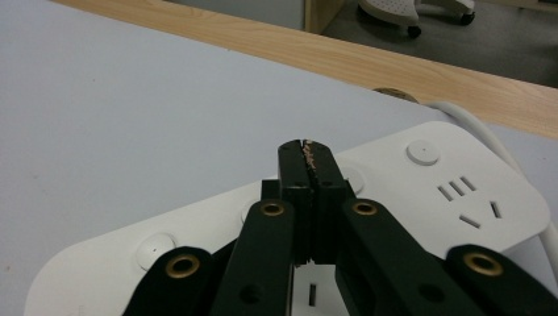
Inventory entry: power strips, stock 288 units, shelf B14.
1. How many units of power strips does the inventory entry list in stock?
The entry lists 288 units in stock.
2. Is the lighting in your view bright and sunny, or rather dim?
The lighting is rather dim, with muted indoor tones.
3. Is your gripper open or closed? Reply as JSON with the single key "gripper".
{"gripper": "closed"}
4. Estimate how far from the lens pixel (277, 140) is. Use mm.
191 millimetres.
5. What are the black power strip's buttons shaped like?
The power strip is white; its buttons are round.
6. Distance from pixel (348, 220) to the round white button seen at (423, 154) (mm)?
84 millimetres.
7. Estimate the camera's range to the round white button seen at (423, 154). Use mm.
134 millimetres.
